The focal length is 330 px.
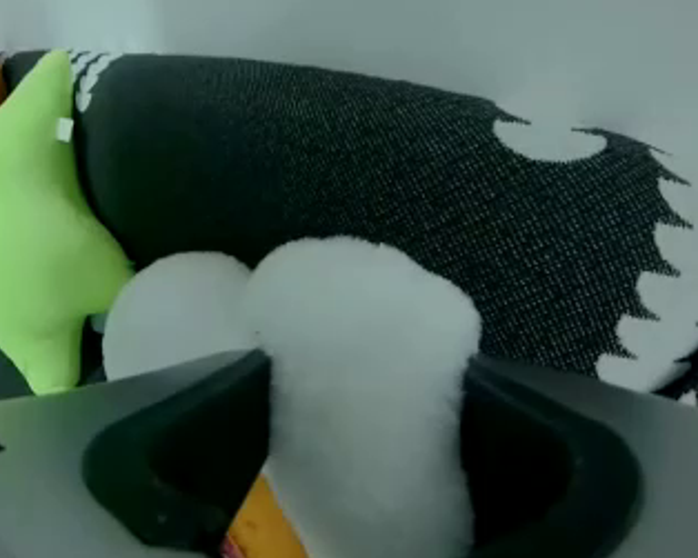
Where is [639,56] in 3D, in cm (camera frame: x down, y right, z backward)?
(-8.8, 12.9, -9.6)

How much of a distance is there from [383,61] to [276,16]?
0.084 metres

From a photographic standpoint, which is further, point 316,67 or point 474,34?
point 316,67

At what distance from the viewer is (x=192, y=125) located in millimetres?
209

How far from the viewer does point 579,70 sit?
0.115 m

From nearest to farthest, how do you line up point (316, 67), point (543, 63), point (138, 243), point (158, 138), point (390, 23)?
point (543, 63)
point (390, 23)
point (316, 67)
point (158, 138)
point (138, 243)

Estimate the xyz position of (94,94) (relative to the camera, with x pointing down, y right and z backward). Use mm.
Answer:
(-163, -252, -246)

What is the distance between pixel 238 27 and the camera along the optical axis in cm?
19.3

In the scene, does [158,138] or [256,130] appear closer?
[256,130]

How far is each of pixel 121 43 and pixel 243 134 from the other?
0.889ft

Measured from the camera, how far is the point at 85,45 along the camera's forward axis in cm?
31.7

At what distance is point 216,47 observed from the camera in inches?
8.51

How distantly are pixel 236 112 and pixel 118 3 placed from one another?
0.827 feet

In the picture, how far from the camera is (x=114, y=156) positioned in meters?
0.253

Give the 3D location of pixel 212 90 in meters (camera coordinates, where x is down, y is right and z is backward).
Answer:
(-0.126, -0.097, -0.197)

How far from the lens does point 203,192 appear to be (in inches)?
8.45

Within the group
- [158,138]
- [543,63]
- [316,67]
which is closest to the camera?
[543,63]

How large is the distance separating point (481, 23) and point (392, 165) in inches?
3.31

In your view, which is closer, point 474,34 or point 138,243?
point 474,34

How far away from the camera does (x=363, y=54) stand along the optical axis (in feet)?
0.541

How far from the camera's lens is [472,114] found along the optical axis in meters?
0.140

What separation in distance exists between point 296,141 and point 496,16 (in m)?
0.124

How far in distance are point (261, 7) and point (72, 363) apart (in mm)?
401
